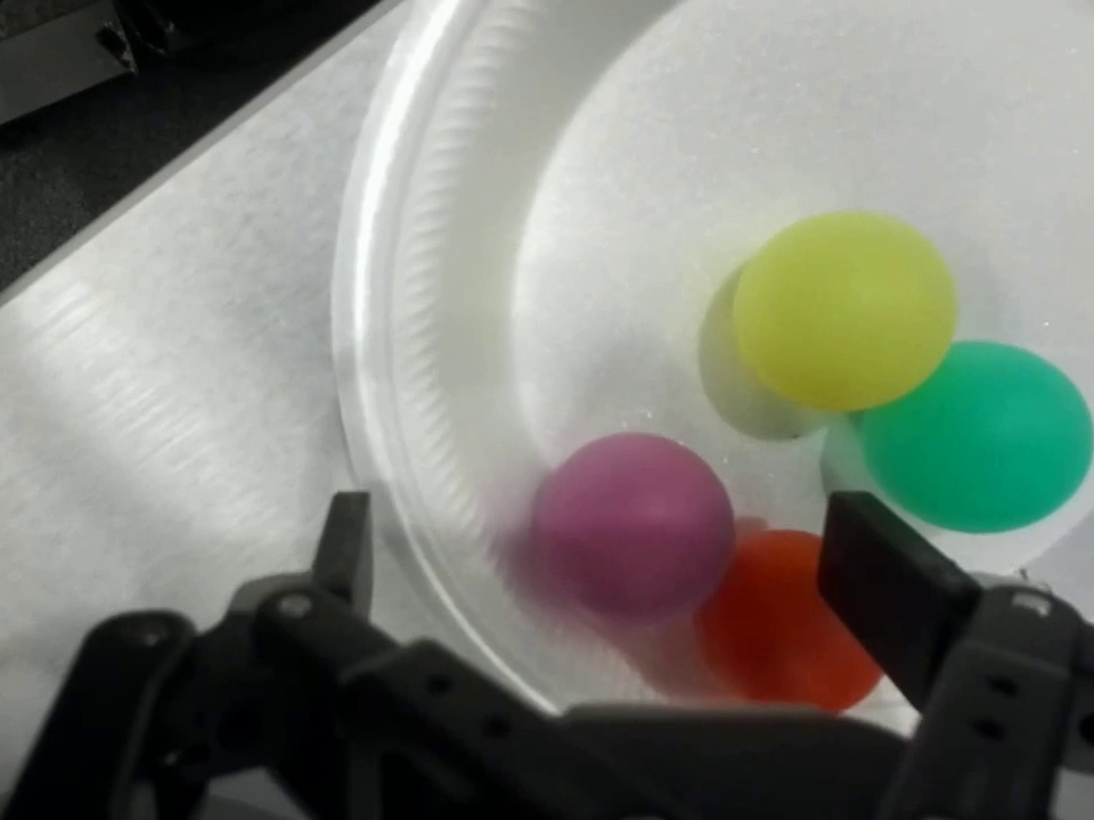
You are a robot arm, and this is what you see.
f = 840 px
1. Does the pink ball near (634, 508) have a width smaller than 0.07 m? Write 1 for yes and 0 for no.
1
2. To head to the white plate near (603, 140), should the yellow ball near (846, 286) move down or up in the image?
up
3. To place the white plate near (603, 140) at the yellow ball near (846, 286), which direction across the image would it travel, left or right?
right
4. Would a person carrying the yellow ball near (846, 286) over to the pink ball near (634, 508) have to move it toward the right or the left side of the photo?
left
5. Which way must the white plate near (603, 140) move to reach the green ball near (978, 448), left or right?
right
